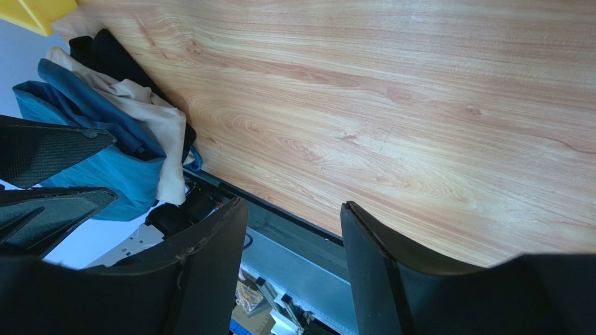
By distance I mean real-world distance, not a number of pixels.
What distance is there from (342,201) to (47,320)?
0.347 meters

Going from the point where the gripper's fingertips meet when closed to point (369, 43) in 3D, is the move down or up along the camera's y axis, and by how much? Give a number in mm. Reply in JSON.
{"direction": "up", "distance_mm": 102}

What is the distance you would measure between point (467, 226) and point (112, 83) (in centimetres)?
48.9

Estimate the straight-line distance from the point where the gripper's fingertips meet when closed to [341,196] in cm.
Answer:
22.4

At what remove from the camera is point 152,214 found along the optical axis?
0.563 metres

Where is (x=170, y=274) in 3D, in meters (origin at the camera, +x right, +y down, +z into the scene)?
(-0.026, 0.023, 0.063)

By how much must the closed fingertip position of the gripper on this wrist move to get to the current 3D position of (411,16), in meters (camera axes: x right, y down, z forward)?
(0.070, -0.106, 0.027)

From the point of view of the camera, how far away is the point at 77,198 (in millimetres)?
174

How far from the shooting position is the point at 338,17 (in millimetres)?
206

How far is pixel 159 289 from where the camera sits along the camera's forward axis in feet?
0.189

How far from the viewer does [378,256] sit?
0.263 feet

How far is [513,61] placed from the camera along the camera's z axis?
6.38 inches

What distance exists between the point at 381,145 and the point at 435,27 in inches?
4.40

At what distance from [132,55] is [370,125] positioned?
14.63 inches

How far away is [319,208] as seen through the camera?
422mm

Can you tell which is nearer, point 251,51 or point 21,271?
point 21,271

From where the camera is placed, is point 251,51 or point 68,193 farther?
point 251,51

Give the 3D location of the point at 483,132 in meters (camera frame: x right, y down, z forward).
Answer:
(0.128, -0.023, 0.201)

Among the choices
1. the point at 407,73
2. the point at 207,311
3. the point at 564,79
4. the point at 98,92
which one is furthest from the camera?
the point at 98,92

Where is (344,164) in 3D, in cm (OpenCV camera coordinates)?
(5.3, -0.2, 31.6)

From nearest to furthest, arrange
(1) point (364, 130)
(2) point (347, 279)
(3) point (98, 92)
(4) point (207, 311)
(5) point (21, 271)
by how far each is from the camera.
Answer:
1. (5) point (21, 271)
2. (4) point (207, 311)
3. (1) point (364, 130)
4. (3) point (98, 92)
5. (2) point (347, 279)

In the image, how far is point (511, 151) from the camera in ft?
0.653

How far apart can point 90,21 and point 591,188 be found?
1.939 ft

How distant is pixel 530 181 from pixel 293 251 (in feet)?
1.509

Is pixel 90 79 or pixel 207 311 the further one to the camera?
pixel 90 79

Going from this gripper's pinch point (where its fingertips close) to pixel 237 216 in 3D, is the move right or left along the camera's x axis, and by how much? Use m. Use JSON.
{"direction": "left", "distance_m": 0.024}

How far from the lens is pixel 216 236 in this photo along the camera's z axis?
0.316ft
